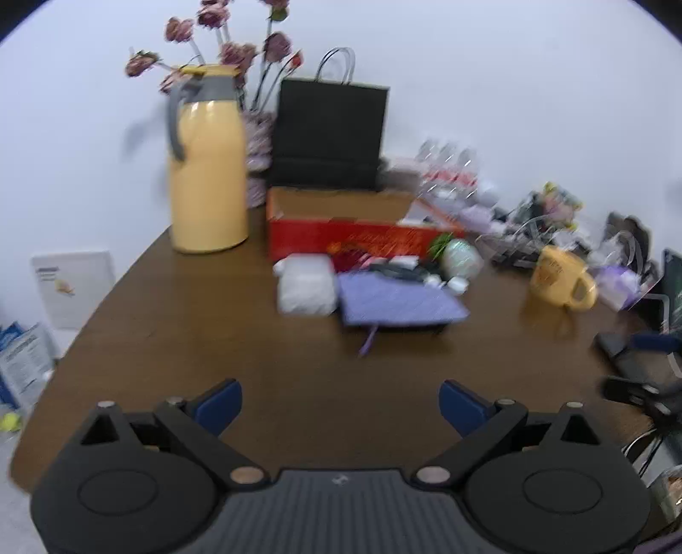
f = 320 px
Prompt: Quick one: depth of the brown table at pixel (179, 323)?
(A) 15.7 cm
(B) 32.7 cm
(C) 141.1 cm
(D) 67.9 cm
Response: (B)

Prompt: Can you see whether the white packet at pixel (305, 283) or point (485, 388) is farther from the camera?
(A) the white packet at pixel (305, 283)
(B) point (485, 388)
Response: (A)

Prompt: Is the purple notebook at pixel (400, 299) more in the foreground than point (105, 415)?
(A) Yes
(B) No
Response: (B)

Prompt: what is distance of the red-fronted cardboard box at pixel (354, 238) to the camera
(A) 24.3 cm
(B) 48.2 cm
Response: (B)

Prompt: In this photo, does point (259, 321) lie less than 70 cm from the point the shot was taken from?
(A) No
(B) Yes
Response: (B)

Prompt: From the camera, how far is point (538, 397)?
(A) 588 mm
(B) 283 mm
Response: (B)

